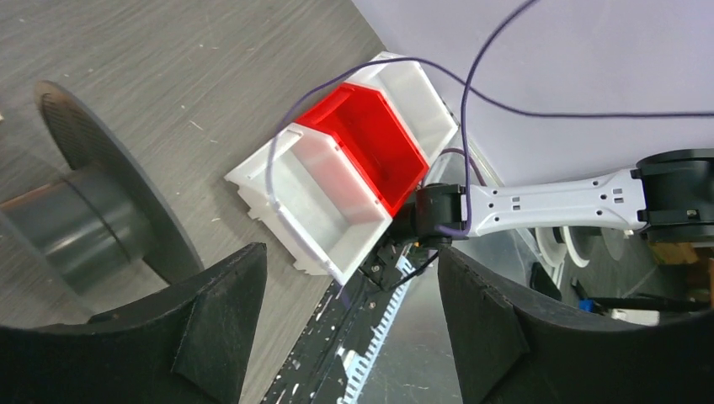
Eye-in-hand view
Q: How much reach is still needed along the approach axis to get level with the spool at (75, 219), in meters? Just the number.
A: 0.061
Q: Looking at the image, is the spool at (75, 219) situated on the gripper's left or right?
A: left
